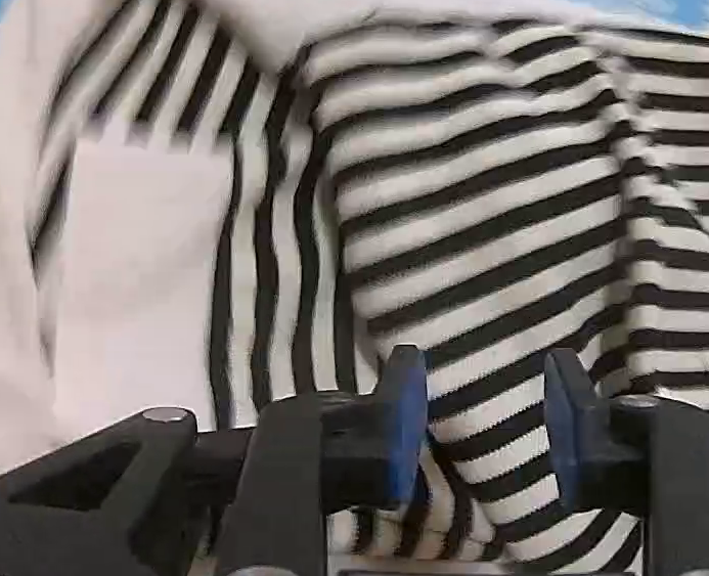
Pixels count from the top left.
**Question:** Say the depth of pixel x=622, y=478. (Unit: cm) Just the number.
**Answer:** 9.3

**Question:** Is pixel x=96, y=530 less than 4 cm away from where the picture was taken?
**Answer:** No

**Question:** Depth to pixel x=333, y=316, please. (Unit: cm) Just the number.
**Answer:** 25.3

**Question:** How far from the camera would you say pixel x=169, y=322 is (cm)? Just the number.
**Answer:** 24.1

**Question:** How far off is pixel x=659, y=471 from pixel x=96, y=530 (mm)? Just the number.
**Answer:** 61

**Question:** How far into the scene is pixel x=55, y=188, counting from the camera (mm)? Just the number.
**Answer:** 241

